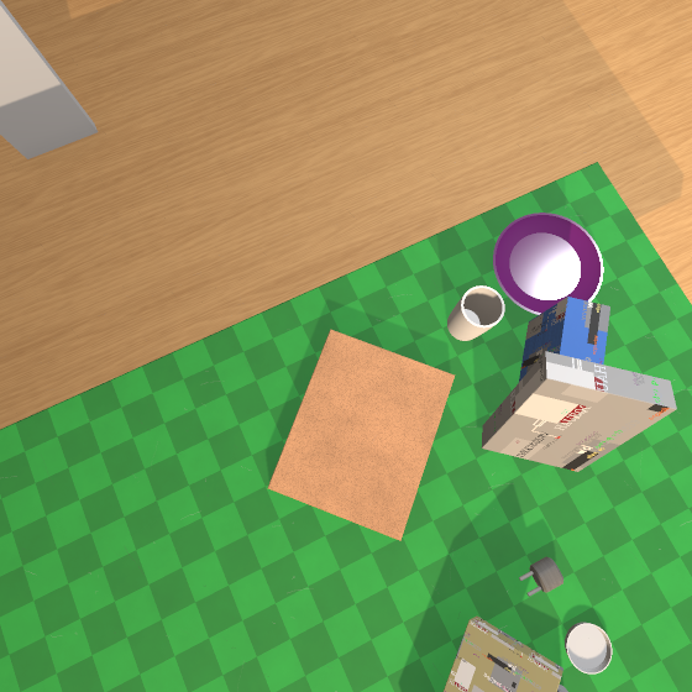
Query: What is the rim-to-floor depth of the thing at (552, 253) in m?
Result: around 0.01 meters
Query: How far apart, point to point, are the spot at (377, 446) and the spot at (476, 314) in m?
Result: around 0.23 meters
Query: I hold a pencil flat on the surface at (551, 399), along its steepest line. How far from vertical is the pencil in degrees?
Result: around 23 deg
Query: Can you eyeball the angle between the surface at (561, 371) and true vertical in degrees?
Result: around 67 deg
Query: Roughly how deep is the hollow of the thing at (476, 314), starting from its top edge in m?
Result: around 0.08 meters
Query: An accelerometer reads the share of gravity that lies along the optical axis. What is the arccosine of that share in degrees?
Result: around 12 deg
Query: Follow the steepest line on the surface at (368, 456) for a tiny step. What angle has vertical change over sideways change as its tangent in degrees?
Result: around 0 deg
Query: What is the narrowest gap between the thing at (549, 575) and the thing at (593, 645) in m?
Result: around 0.05 meters
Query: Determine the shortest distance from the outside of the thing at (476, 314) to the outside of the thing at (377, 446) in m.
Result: around 0.05 meters
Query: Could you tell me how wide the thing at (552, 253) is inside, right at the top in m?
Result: around 0.15 meters
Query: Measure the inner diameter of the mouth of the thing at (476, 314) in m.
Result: around 0.05 meters
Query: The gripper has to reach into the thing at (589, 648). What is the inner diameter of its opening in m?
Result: around 0.05 meters
